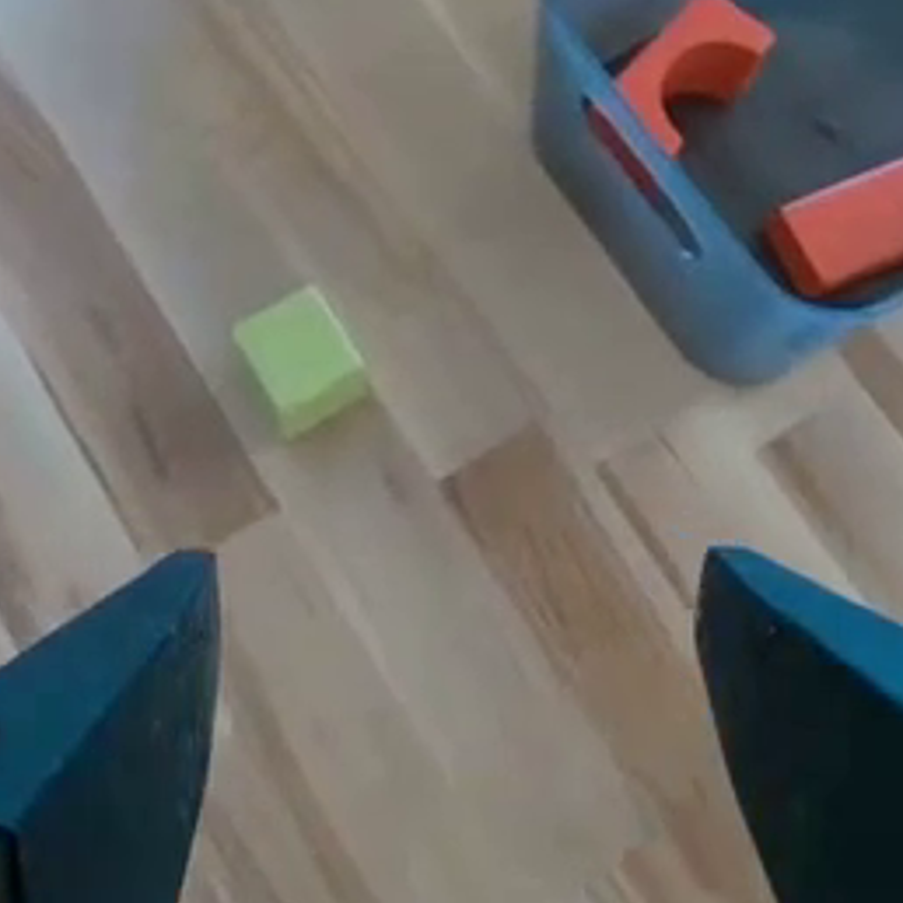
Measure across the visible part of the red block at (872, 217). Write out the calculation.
Actual size ≈ 3.2 cm
Endpoints: (856, 176), (892, 267)
Size in pixels = √((892 - 856)² + (267 - 176)²) = 98 px
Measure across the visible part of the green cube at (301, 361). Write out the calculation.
Actual size ≈ 3.0 cm
Endpoints: (260, 384), (349, 336)
Size in pixels = √((349 - 260)² + (384 - 336)²) = 101 px
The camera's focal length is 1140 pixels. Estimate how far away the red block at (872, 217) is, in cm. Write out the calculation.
Distance = focal length × actual size / size in pixels = 1140 × 3.2 / 98 = 37.2 cm
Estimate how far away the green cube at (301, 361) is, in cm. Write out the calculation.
Distance = focal length × actual size / size in pixels = 1140 × 3.0 / 101 = 33.9 cm
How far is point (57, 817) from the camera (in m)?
0.07
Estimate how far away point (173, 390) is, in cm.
36.0
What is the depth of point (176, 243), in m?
0.38
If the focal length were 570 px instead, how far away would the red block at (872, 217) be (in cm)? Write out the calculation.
Distance = focal length × actual size / size in pixels = 570 × 3.2 / 98 = 18.6 cm
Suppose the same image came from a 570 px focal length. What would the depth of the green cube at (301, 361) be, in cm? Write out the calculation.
Distance = focal length × actual size / size in pixels = 570 × 3.0 / 101 = 16.9 cm
